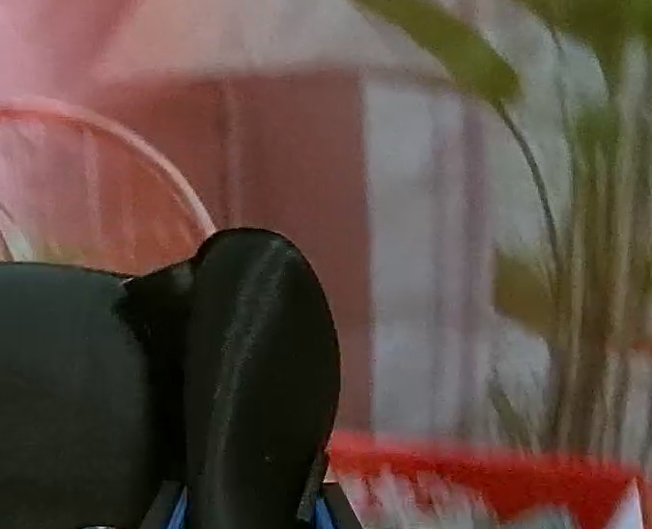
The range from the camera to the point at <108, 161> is 59.0 centimetres.
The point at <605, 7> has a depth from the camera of 46.4 centimetres.
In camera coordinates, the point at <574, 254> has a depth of 51.3 centimetres.
